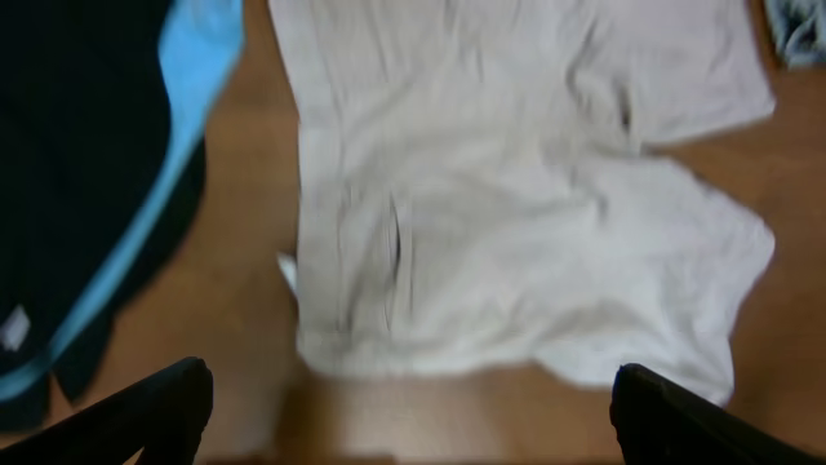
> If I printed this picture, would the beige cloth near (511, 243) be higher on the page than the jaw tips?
yes
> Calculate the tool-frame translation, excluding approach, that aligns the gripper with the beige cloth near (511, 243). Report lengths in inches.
4.0 in right and 5.3 in down
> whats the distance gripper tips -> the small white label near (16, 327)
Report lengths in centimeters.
44.0 cm
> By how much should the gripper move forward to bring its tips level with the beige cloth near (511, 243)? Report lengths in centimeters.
32.7 cm
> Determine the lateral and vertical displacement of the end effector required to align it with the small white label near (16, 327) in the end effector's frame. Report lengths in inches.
13.7 in left and 6.3 in down
